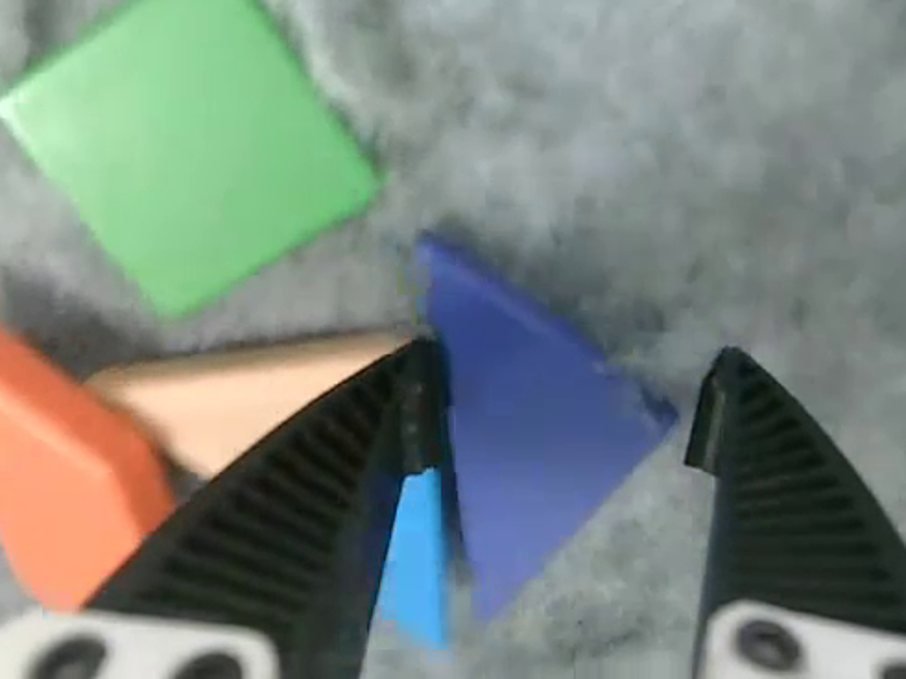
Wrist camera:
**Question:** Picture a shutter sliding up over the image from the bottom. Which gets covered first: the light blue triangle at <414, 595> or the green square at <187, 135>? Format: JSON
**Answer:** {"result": "the light blue triangle"}

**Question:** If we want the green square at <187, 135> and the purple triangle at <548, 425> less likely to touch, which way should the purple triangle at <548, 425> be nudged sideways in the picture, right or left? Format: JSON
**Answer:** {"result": "right"}

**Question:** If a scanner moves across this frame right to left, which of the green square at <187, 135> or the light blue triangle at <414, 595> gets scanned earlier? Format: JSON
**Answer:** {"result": "the light blue triangle"}

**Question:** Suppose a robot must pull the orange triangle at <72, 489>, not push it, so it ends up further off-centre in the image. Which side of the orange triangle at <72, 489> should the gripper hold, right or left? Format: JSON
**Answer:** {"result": "left"}

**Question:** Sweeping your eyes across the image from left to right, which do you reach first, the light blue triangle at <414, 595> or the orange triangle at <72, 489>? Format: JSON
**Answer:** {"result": "the orange triangle"}

